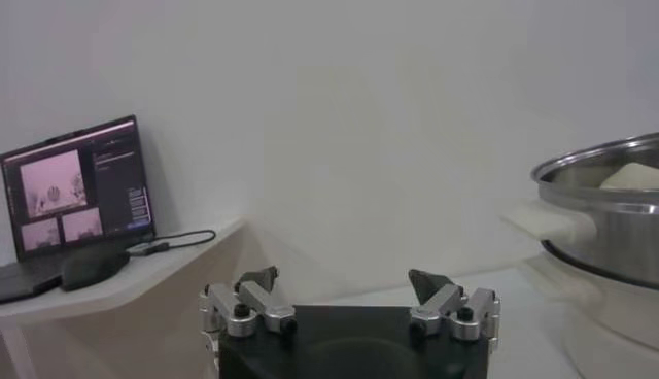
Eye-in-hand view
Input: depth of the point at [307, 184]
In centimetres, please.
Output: 66.7 cm
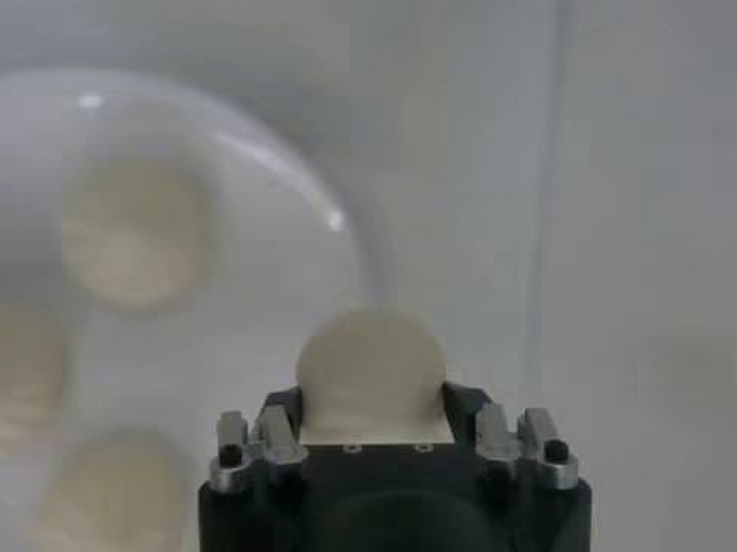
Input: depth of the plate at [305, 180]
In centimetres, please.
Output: 31.1 cm
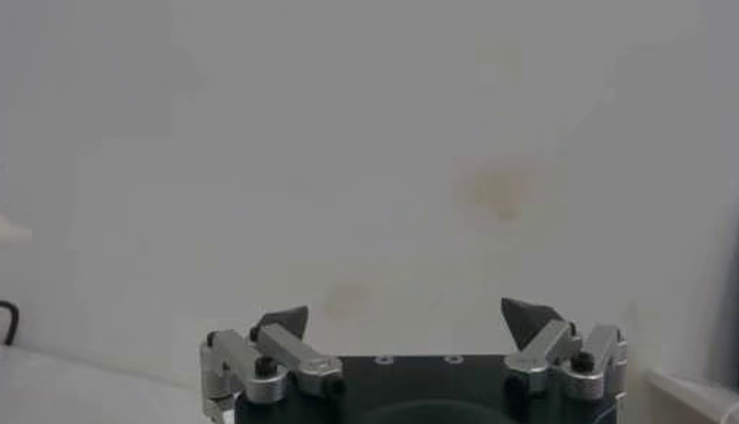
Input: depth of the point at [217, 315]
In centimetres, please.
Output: 57.6 cm
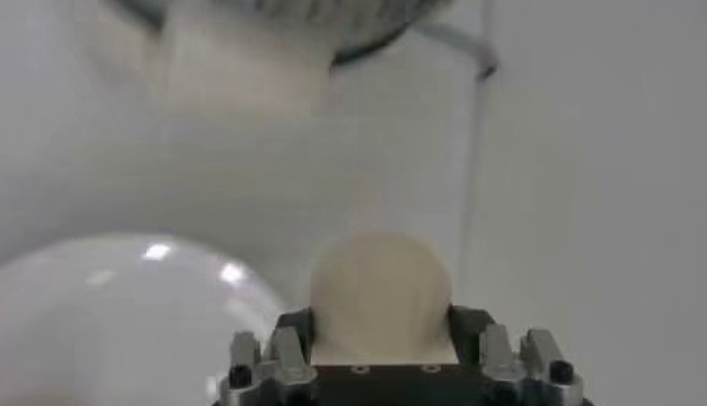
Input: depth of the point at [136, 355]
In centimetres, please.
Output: 38.7 cm
